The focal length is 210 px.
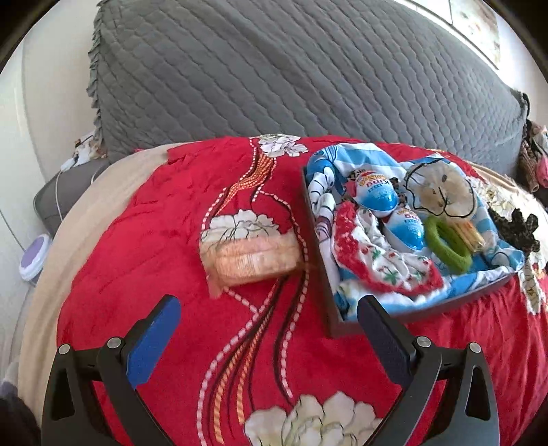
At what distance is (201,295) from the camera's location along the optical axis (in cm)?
17.2

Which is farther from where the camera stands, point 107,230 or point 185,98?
point 185,98

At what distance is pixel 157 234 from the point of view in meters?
0.214

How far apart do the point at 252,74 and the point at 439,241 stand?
520 millimetres

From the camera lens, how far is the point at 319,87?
17.32 inches

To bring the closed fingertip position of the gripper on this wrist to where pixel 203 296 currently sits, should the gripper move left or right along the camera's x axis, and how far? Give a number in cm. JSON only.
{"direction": "left", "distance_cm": 5.8}

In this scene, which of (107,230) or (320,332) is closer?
(320,332)

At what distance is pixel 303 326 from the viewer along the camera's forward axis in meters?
0.165

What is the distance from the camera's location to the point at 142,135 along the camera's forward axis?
0.459 m

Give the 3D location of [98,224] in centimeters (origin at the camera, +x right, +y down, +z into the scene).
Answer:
(-26.7, -1.6, 24.6)

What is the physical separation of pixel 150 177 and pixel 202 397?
0.333 m

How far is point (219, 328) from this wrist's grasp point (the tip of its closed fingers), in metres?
0.062

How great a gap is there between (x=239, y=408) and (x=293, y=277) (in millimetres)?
128

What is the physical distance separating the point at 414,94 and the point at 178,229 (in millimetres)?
733

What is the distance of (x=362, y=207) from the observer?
8.22 inches

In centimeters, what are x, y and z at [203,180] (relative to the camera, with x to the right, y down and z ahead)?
(-10.0, -8.0, 29.5)

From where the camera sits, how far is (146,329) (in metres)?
0.073

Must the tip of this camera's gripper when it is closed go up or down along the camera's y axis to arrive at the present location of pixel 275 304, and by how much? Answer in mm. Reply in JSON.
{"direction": "down", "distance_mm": 25}

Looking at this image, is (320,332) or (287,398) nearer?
(287,398)

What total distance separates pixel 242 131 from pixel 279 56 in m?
0.228

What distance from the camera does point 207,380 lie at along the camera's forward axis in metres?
0.124

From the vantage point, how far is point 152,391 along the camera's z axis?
10.9 cm

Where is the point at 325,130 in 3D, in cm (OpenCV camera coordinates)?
(14.8, -28.2, 51.1)

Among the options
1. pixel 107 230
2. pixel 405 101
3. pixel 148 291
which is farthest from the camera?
pixel 405 101

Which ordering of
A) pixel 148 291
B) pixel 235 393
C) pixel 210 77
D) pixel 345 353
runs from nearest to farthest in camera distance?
pixel 235 393, pixel 345 353, pixel 148 291, pixel 210 77

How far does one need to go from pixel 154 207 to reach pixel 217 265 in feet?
0.439

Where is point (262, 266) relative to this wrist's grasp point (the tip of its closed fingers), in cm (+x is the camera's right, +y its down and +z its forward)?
(-0.7, -0.8, 5.2)
